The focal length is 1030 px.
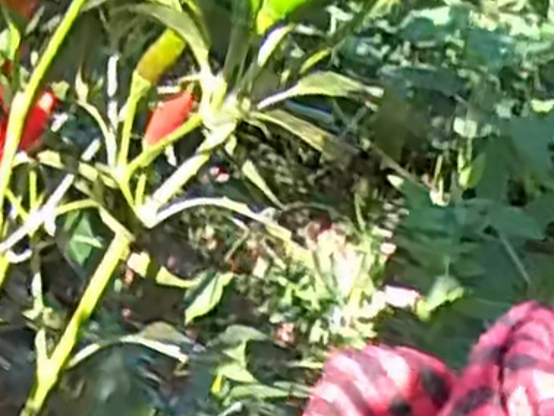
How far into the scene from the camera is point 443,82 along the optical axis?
1.086 meters

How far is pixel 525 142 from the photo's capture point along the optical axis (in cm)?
91.5

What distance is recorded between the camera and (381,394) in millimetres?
337

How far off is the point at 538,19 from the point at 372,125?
7.75 inches

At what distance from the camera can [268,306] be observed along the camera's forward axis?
970 mm

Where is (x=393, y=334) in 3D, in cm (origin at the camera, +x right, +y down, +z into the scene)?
(9.6, 10.5, 85.4)

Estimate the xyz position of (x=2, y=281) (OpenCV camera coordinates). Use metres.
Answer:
(-0.109, 0.029, 0.407)

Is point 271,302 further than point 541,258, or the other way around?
point 271,302

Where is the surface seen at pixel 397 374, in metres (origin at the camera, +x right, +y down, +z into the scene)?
(0.040, 0.055, 0.341)

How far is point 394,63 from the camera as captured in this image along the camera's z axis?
1088mm

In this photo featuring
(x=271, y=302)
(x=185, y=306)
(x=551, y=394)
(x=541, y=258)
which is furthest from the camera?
(x=271, y=302)

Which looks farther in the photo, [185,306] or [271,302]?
[271,302]

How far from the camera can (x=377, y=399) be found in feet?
1.102

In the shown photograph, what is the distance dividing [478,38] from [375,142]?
164 mm

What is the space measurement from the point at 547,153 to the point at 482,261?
22.3 centimetres

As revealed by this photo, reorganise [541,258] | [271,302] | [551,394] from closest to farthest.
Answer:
[551,394]
[541,258]
[271,302]

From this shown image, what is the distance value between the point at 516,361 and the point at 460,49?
788mm

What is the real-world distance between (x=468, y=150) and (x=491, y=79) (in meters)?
0.184

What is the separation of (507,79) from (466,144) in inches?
7.03

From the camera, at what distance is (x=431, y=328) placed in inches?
33.23

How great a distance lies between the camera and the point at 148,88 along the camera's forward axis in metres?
0.321

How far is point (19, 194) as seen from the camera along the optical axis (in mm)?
384
